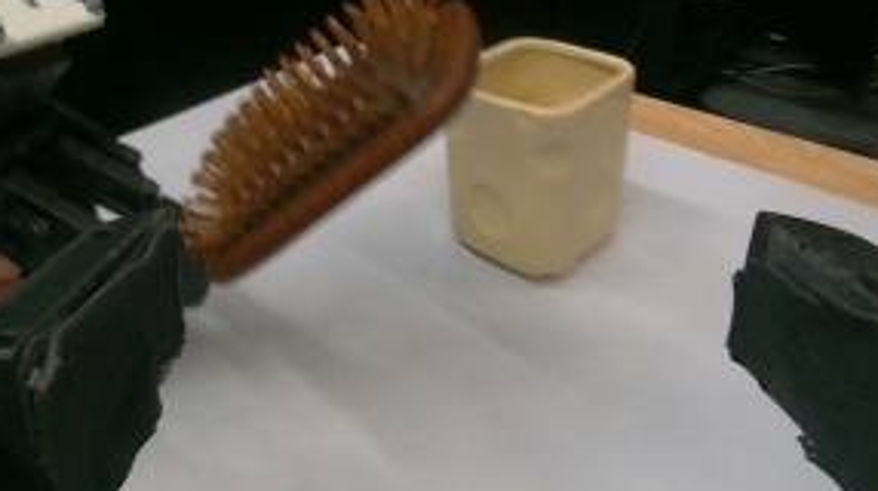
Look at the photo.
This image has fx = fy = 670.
Planning a pinch grasp on the cup: how wide is it? Tell me briefly.
=> Around 98mm across.
which one closer to camera, the cup or the hairbrush? Tell me briefly.
=> Closer: the hairbrush
